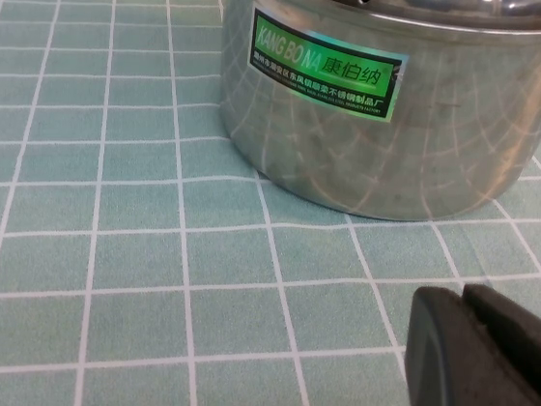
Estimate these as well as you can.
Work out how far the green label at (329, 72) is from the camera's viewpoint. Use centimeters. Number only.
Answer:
29.7
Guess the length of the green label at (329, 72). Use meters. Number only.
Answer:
0.084
